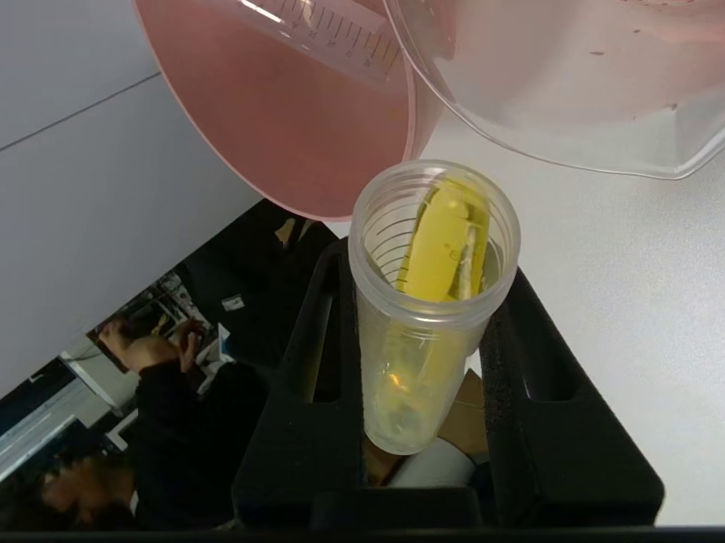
Q1. Between the spot at column 128, row 133 and the spot at column 113, row 289, how much farther out is the latter? Give it in mm.
A1. 217 mm

Q2. Between the spot at column 424, row 348 and the spot at column 322, row 170, how much farther out is the latter? Give it in mm.
A2. 145 mm

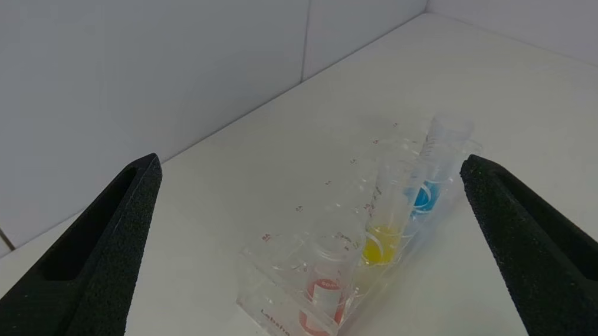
Q3. Between the spot at column 196, row 125 and the spot at column 414, row 115, how much farther out is the latter? Give it in mm.
A3. 88 mm

Q4. Between the spot at column 585, row 192 and the spot at column 513, row 111, how much farther out is the latter? Give it in mm.
A4. 107 mm

